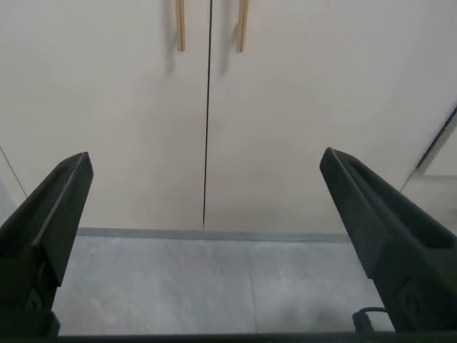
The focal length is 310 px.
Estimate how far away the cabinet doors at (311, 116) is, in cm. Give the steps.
Physical size ≈ 37.9 cm
Endpoints: (209, 116), (447, 116)
Size in the image = 447 - 209 = 238 px
Depth = focal length × physical size / size in the image = 310 × 37.9 / 238 = 49.4 cm
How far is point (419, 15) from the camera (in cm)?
38.8
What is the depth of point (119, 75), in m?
0.470
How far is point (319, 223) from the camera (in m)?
0.690
